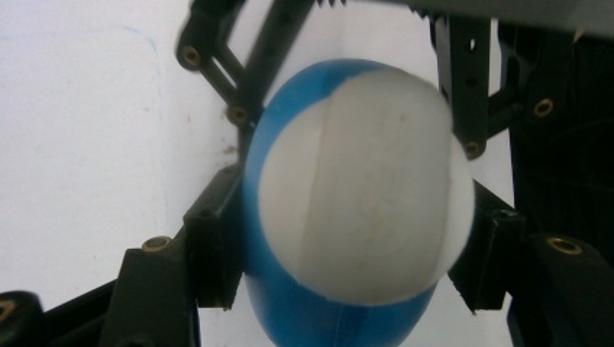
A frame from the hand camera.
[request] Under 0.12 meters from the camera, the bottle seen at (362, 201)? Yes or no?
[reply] Yes
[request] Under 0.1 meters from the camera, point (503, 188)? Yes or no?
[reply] No
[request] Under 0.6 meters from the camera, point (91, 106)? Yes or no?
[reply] Yes
